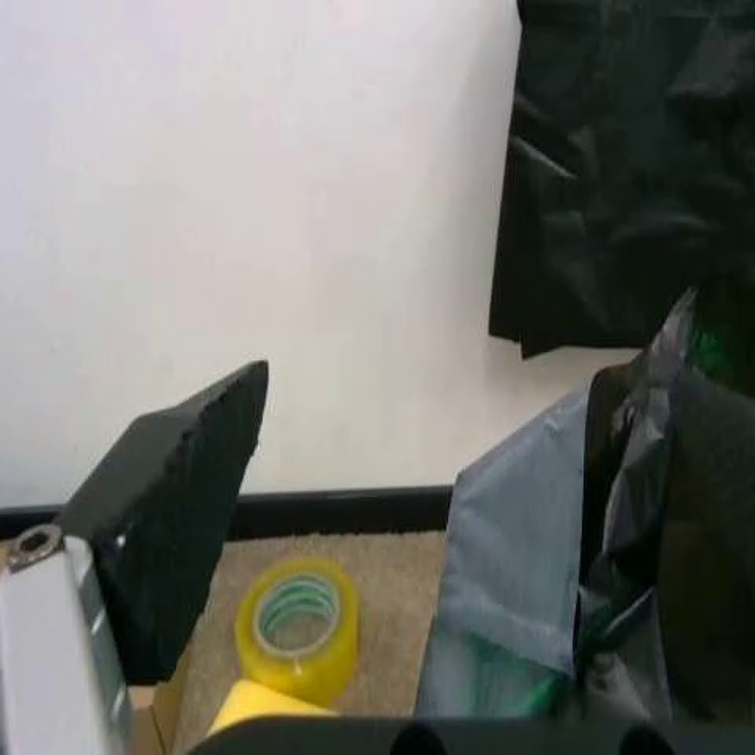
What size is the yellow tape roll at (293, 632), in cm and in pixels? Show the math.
True span ~ 12.1 cm
Edge pixels: (235, 632), (357, 632)
Span in pixels = 357 - 235 = 122 px
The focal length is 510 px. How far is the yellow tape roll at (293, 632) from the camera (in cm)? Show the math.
Depth = focal length * true span / span in pixels = 510 * 12.1 / 122 = 50.6 cm
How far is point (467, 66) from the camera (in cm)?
48.9
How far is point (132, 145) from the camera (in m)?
0.484
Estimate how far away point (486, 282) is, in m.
0.568
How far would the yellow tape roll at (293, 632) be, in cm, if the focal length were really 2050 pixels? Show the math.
Depth = focal length * true span / span in pixels = 2050 * 12.1 / 122 = 203.3 cm
